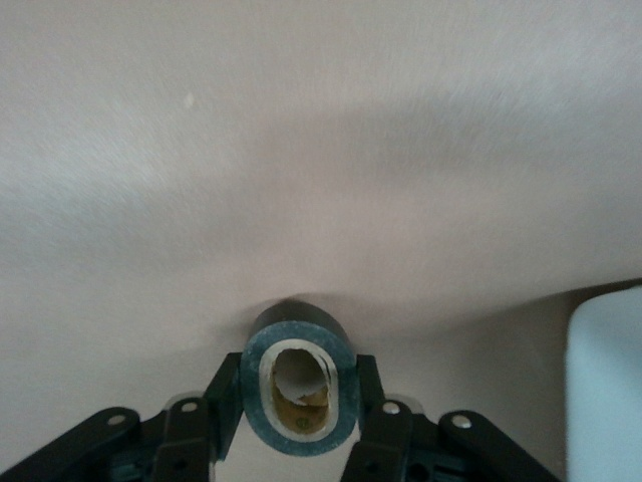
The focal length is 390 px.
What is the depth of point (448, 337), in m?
0.169
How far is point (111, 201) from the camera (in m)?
0.151
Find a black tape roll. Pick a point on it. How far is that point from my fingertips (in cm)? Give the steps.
Where the fingertips would meet: at (299, 392), depth ≈ 16.4 cm
Black tape roll: at (313, 424), depth ≈ 15.8 cm
Forward = object depth − fingertip depth = 15.8 − 16.4 = -0.6 cm
Right of the fingertips ≈ 0.6 cm
Down from the fingertips ≈ 1.1 cm
Distance = √(forward² + right² + down²) = √((-0.6)² + 0.6² + 1.1²) = 1.4 cm
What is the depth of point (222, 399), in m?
0.129
